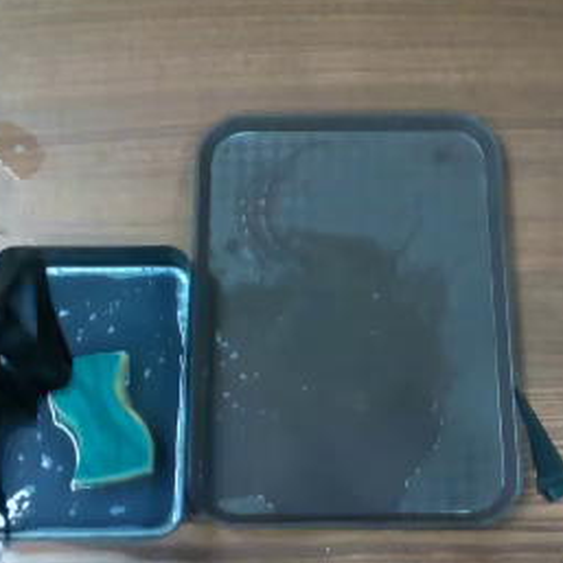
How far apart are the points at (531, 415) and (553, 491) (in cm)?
6.0
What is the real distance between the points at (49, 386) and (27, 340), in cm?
3.8
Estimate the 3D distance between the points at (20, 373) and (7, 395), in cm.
1.9
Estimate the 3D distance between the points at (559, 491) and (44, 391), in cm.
34.6
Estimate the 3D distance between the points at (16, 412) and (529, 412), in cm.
35.4
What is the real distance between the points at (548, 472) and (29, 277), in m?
0.366
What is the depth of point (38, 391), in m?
0.588
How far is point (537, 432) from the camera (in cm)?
70.5
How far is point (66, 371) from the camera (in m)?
0.581
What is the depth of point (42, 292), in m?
0.611
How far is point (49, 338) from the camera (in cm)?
59.4
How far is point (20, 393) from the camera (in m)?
0.571
